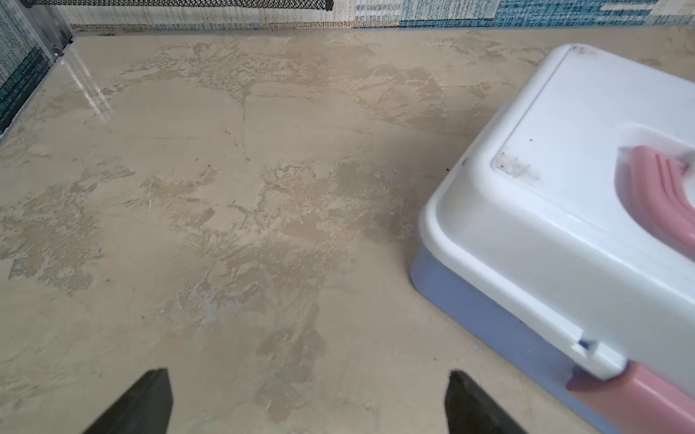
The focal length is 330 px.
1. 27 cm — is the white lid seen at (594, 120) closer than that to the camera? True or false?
True
